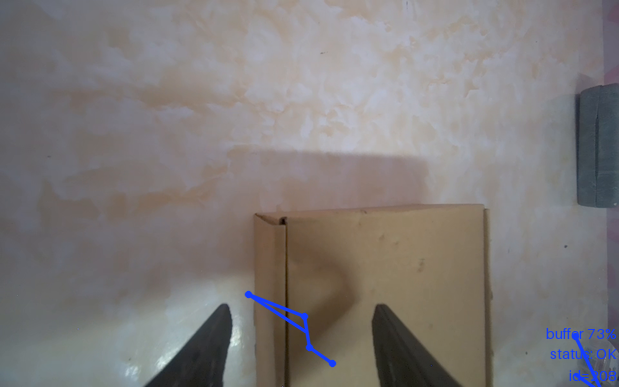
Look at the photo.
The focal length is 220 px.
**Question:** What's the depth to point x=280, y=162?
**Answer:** 14.3 centimeters

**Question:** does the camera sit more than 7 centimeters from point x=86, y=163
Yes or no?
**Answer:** yes

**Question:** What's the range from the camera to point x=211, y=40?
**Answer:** 12.5 centimeters

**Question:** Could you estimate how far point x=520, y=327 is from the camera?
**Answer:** 26.5 centimeters

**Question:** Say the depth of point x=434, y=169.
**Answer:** 20.1 centimeters

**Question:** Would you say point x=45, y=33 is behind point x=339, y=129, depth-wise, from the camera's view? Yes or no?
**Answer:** no

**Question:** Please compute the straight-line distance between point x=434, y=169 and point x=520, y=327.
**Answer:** 23.6 centimeters

